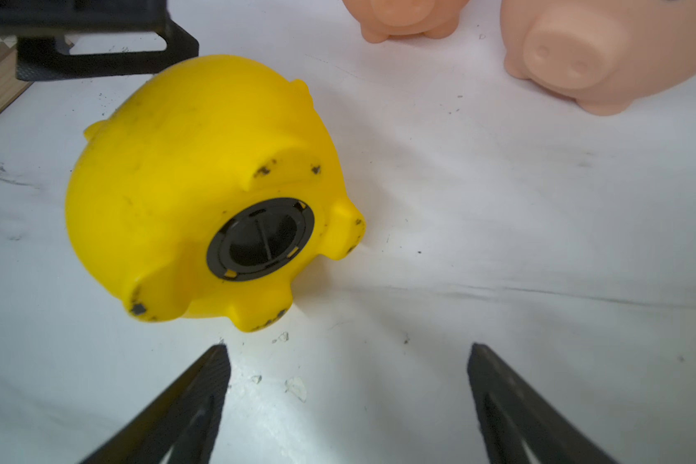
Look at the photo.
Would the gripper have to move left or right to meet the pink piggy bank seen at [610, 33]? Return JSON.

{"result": "right"}

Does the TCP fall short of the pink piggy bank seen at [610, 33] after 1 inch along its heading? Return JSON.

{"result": true}

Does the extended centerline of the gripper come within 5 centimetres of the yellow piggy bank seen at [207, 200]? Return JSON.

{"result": false}

